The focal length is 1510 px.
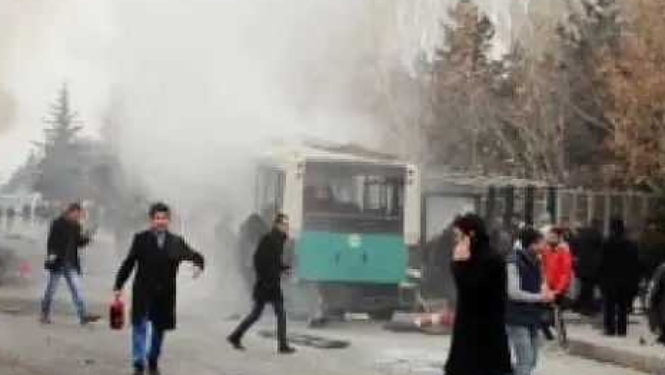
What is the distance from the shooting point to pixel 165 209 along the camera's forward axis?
574 inches

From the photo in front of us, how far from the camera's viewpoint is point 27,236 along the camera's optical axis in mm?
65608

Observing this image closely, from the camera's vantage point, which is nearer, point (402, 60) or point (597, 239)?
point (597, 239)

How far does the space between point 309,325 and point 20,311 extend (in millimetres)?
4355

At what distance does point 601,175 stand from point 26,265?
20.9 meters

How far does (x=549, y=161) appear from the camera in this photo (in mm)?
52925

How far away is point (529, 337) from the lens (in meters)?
12.8

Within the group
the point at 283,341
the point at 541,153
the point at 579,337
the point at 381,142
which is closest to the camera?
the point at 283,341

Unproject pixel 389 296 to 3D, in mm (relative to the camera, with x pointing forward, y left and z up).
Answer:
(24550, -932, -1783)

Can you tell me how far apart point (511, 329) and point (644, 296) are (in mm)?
15186

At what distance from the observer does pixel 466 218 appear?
9963 mm

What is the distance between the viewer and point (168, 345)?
18.2 metres

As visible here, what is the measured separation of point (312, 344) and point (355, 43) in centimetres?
3742

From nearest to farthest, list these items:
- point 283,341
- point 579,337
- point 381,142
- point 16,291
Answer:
1. point 283,341
2. point 579,337
3. point 16,291
4. point 381,142

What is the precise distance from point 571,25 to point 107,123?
20.3 metres

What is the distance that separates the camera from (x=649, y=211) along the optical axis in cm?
3120

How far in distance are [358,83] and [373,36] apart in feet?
7.20

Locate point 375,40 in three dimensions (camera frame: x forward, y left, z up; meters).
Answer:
(58.55, -1.66, 5.68)

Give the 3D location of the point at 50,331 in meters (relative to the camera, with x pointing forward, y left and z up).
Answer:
(19.27, 3.59, -1.83)

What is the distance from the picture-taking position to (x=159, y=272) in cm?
1432

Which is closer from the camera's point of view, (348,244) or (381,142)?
(348,244)

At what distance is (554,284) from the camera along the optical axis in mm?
19485

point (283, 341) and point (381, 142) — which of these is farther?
point (381, 142)
